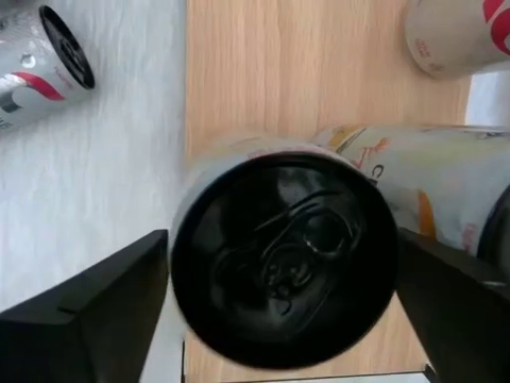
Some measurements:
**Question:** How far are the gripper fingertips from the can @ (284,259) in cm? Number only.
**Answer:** 1.6

